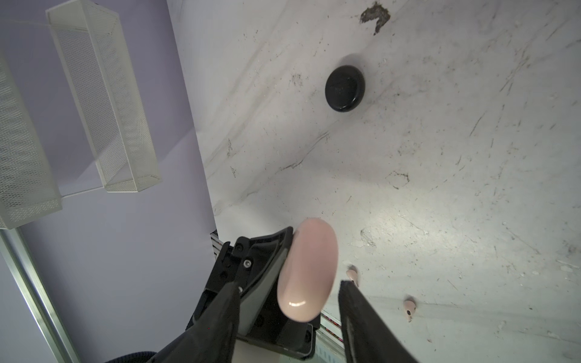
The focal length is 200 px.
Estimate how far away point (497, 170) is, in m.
0.182
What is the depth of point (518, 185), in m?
0.176
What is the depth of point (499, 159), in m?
0.180
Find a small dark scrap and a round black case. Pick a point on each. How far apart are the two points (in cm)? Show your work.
Small dark scrap: pixel (375, 15), depth ≈ 21.6 cm
Round black case: pixel (345, 88), depth ≈ 23.7 cm
Offset in the image plane ≈ 6.9 cm
Depth offset = 23.7 − 21.6 = 2.1 cm
Total distance = √(offset in the image plane² + depth offset²) = √(6.9² + 2.1²) = 7.2 cm
